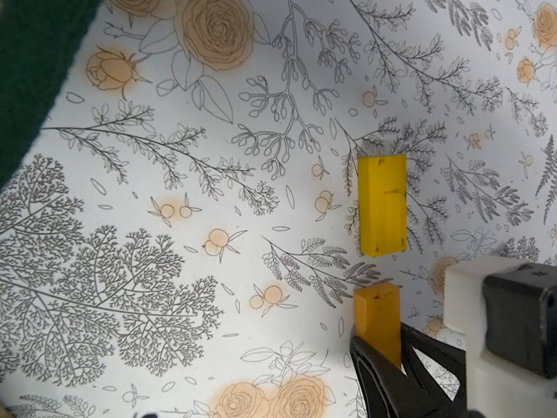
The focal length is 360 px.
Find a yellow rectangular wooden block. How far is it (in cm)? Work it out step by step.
Location: (380, 170)
Edges: (381, 156), (384, 254)
Span in the image = sqrt((384 - 381)**2 + (254 - 156)**2) = 98 px
Physical span ~ 5.8 cm
Distance = focal length * physical span / span in the image = 360 * 5.8 / 98 = 21.3 cm
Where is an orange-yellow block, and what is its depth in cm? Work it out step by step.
Location: (376, 300)
Edges: (355, 324), (400, 324)
Span in the image = 400 - 355 = 45 px
Physical span ~ 3.0 cm
Distance = focal length * physical span / span in the image = 360 * 3.0 / 45 = 24.0 cm
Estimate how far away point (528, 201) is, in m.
0.30
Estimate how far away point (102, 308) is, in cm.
18.3
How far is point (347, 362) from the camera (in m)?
0.25
